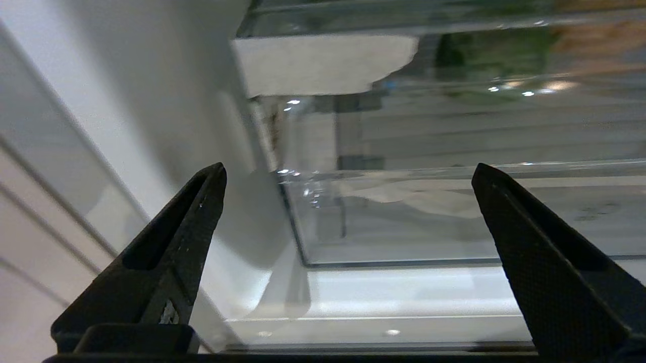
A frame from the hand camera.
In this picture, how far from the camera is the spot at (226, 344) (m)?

0.211 meters

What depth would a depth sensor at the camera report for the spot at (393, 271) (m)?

0.214 meters

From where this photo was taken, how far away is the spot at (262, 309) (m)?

0.206 meters

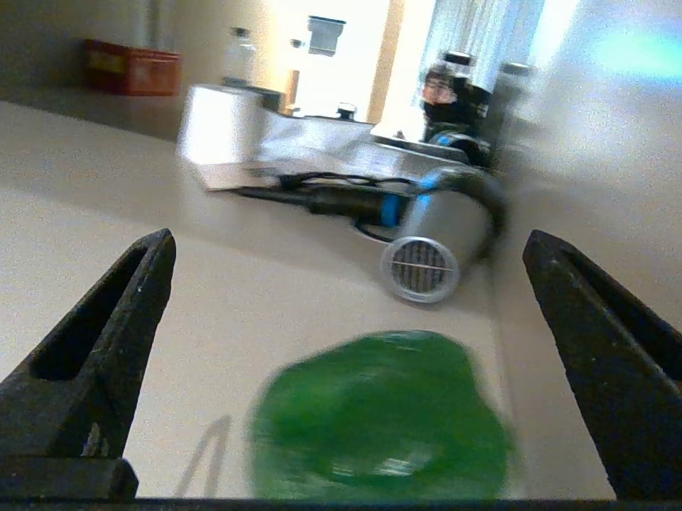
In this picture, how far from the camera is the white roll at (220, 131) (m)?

0.560 meters

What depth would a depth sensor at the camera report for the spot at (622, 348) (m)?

0.085 meters

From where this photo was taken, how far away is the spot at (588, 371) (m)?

0.095 meters

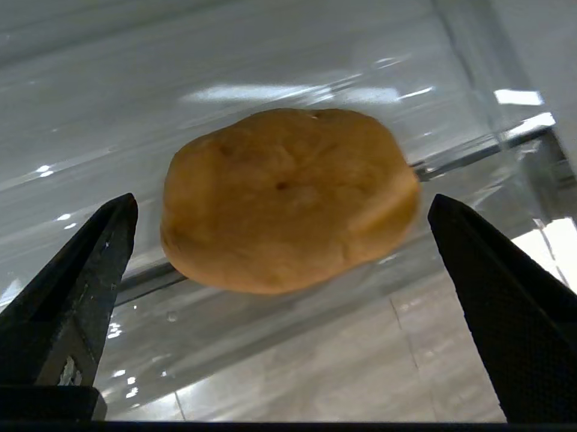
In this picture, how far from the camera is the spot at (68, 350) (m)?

0.070 meters

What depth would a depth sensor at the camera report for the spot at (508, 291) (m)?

0.088 meters

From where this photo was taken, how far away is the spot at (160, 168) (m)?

0.177 meters

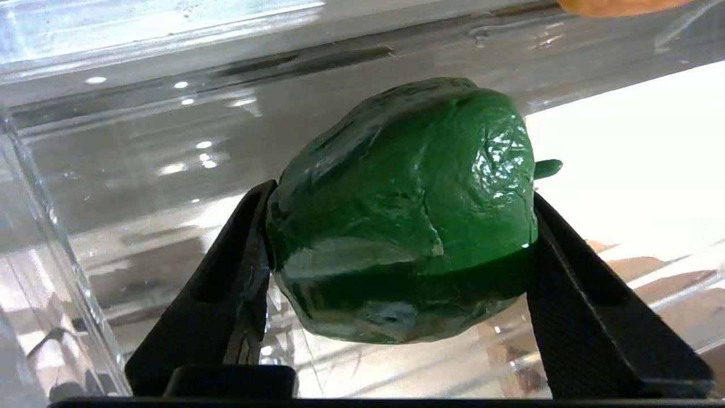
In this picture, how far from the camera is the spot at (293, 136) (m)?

0.205 meters

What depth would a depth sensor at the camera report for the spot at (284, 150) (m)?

0.202 meters

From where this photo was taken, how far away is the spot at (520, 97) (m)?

0.234 meters

